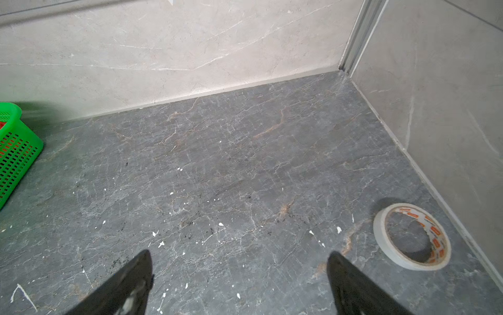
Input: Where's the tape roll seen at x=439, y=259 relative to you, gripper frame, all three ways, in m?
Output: 0.29 m to the right, 0.15 m down and 0.10 m forward in the gripper frame.
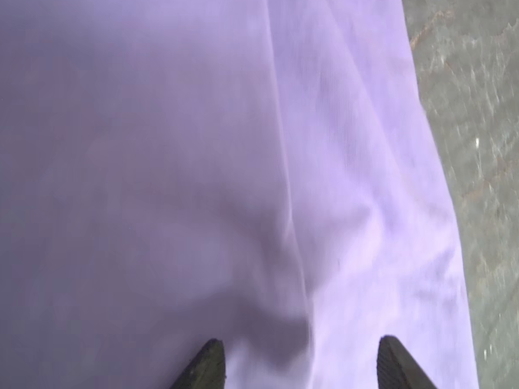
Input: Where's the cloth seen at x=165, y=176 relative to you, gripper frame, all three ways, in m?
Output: 0.04 m to the left, 0.05 m up and 0.02 m forward in the gripper frame.
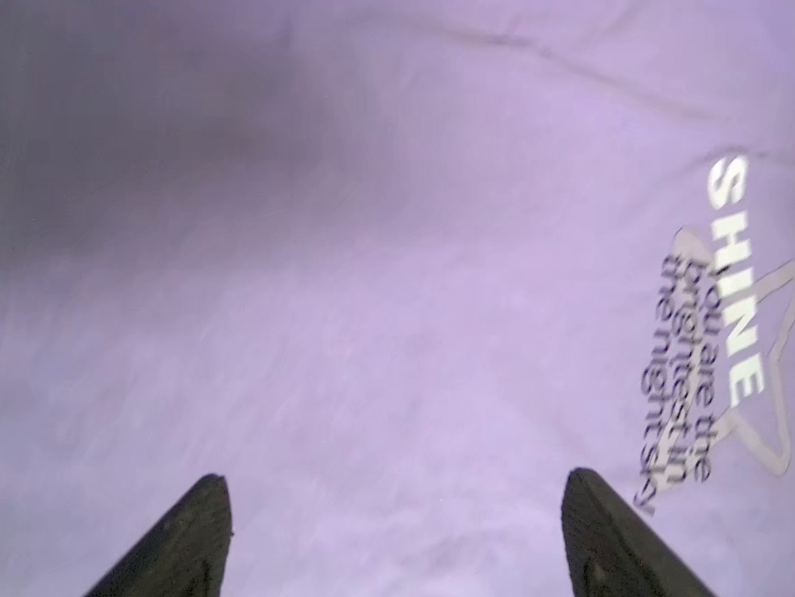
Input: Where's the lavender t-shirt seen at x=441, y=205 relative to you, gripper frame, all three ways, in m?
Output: 0.02 m to the right, 0.01 m up and 0.13 m forward in the gripper frame.
